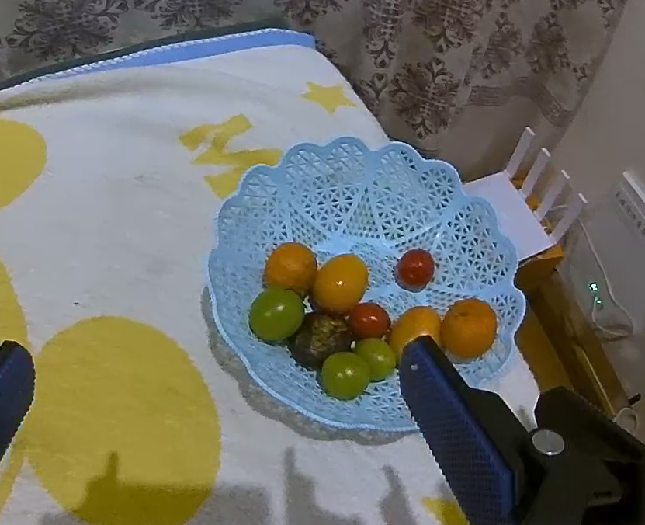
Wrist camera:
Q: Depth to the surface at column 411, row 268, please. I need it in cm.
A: 34.7 centimeters.
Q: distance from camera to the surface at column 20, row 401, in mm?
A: 95 millimeters.
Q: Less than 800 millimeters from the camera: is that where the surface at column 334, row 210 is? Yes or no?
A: Yes.
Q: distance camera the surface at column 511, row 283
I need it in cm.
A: 31.8 centimeters.
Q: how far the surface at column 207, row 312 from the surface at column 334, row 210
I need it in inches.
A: 5.0 inches.
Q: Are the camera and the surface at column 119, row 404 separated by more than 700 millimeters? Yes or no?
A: No.
